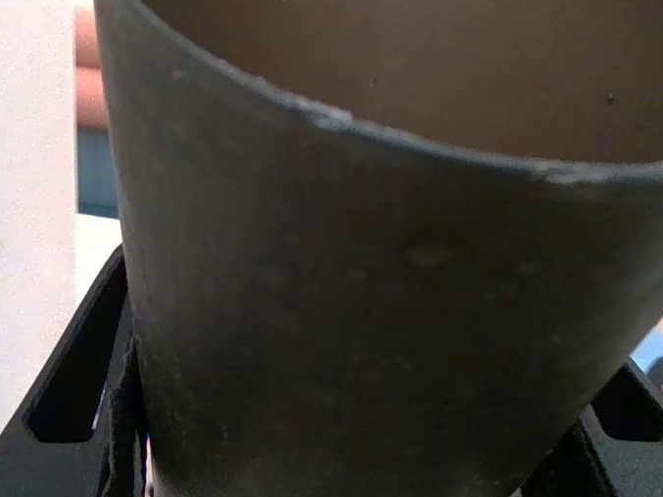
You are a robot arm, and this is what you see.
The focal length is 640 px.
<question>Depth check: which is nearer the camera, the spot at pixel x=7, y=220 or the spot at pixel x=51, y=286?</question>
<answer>the spot at pixel x=7, y=220</answer>
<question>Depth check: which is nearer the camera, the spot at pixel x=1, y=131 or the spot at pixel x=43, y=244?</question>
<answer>the spot at pixel x=1, y=131</answer>
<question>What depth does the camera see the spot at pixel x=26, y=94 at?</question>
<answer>14.9 cm</answer>
